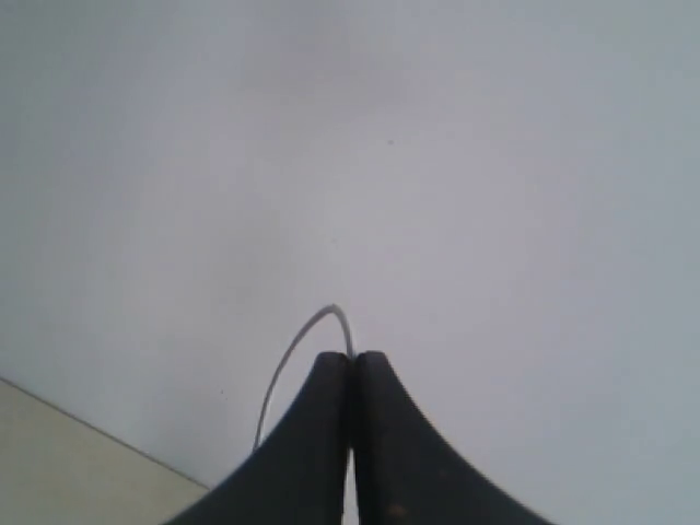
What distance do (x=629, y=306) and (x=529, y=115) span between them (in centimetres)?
18.9

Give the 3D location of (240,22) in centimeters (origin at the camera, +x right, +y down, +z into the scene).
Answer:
(-8.8, -17.8, 44.3)

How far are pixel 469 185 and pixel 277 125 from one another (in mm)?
176

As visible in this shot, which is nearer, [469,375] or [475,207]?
[475,207]

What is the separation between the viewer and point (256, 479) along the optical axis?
2.76 inches

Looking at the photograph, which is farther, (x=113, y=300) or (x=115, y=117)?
(x=113, y=300)

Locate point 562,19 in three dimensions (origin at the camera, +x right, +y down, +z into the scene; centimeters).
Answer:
(15.4, -16.0, 39.2)

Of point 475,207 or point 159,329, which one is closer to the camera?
point 475,207

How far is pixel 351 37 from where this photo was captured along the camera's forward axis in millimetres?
428

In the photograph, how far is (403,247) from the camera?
1.639 feet

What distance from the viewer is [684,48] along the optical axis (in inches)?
15.17

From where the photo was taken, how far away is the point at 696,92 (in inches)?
15.30

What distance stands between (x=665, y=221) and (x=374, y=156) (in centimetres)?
23.8

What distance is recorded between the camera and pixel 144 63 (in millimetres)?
480

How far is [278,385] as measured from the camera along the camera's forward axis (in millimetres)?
612

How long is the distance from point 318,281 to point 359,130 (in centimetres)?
16.0

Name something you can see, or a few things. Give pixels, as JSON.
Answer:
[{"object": "cable", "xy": [281, 365]}]

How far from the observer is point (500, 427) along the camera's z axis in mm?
554
